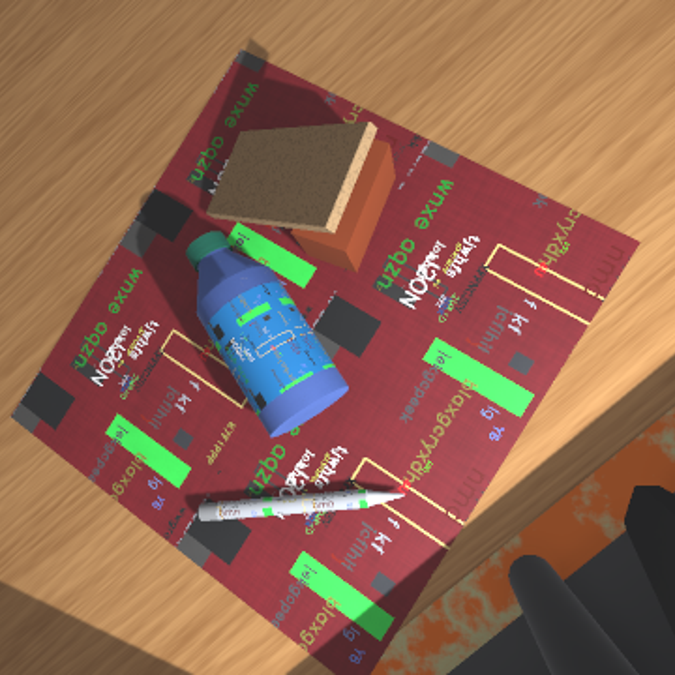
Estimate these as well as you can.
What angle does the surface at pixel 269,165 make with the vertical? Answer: roughly 56°
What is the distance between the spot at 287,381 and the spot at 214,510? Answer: roughly 5 inches
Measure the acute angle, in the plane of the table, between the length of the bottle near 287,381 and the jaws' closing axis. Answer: roughly 56°
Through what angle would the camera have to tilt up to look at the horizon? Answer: roughly 78°
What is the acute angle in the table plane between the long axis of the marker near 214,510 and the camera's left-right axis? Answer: roughly 7°
